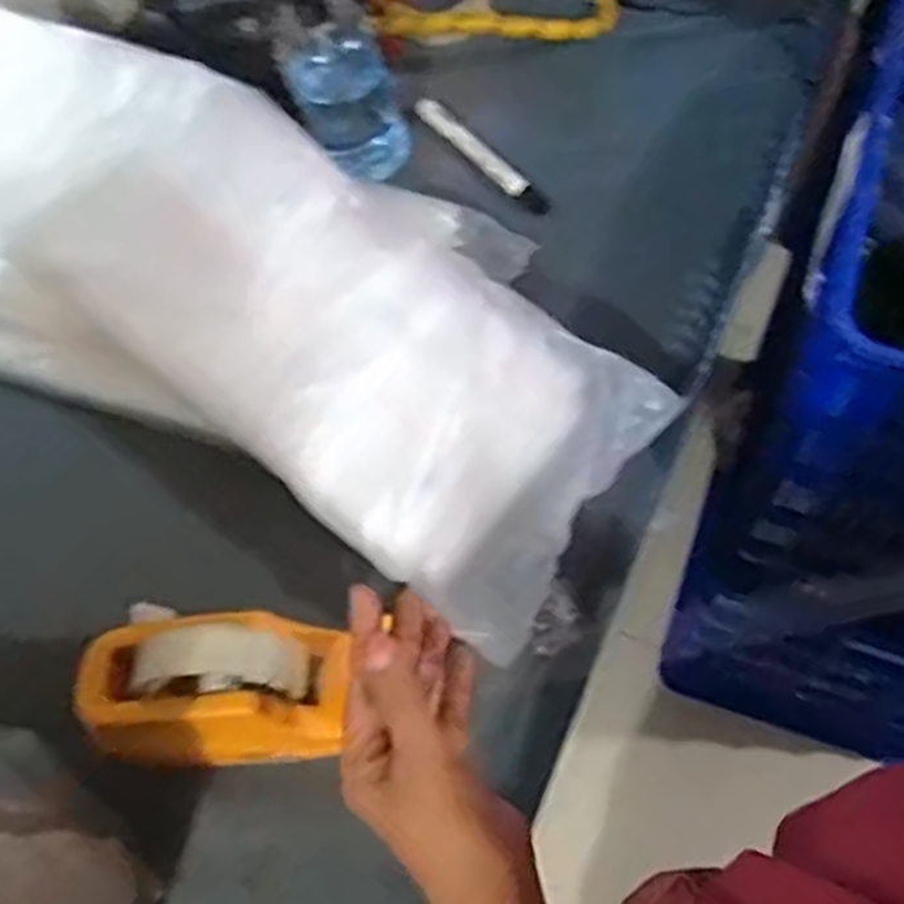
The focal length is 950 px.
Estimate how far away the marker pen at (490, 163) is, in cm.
79.6
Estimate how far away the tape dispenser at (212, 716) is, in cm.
54.1
